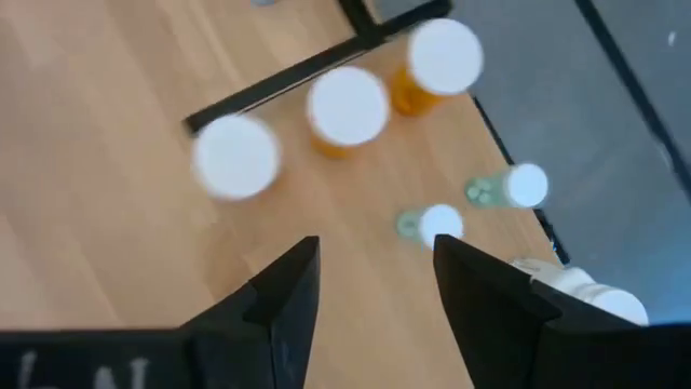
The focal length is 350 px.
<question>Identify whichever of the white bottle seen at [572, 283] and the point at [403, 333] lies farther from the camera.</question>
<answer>The point at [403, 333], it's more distant.</answer>
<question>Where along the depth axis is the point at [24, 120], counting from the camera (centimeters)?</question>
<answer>Roughly 37.0 centimeters.</answer>
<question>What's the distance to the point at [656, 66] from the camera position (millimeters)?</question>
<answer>It's roughly 1357 millimeters from the lens.</answer>
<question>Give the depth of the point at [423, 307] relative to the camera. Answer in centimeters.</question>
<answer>Around 25.6 centimeters.</answer>
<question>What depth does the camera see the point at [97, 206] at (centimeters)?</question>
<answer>It's roughly 37.2 centimeters from the lens.</answer>
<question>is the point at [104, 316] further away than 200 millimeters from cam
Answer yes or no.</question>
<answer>yes</answer>
